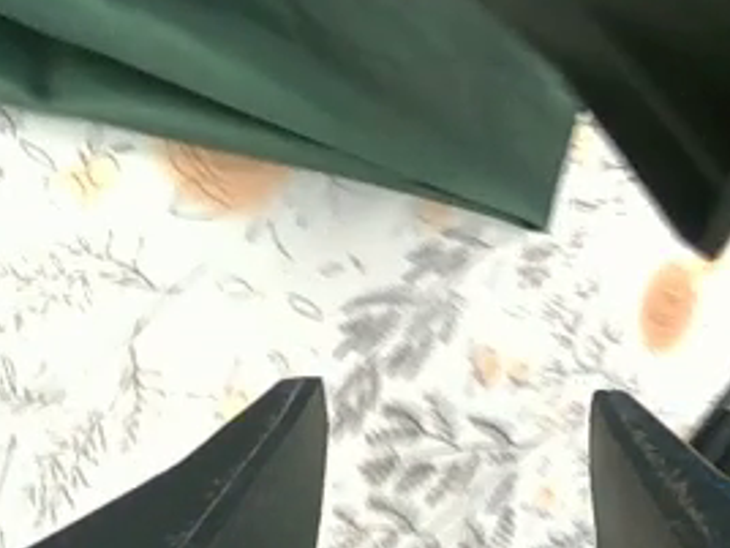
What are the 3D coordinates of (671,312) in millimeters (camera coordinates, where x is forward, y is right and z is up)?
(433, 127, -16)

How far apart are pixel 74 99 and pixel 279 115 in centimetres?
5.0

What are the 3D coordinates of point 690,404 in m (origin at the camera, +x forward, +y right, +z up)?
(0.453, 0.142, -0.057)

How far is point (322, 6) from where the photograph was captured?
28.5cm

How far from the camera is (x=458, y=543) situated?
369 millimetres

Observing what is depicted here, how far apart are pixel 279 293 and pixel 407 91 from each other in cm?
6.6

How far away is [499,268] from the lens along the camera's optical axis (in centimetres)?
36.1

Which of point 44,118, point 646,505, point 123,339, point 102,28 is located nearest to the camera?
point 646,505

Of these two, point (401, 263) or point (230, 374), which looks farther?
point (401, 263)

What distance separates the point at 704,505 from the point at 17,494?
20.5 cm

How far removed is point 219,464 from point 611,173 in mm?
306

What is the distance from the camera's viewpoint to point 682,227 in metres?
0.204

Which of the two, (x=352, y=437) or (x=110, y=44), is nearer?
(x=110, y=44)

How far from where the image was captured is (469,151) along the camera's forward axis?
0.314 meters

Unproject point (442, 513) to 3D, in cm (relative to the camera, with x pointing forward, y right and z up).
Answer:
(36.1, 2.7, -8.1)

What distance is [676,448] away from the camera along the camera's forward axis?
0.113m

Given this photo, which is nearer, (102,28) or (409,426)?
(102,28)

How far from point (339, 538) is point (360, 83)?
141mm

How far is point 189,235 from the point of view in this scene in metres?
0.283

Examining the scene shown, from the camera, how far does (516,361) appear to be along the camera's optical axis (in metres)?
0.374

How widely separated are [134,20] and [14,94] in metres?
0.030

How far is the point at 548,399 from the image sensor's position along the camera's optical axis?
0.389 meters

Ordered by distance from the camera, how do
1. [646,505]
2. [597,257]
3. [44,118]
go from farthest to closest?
[597,257], [44,118], [646,505]
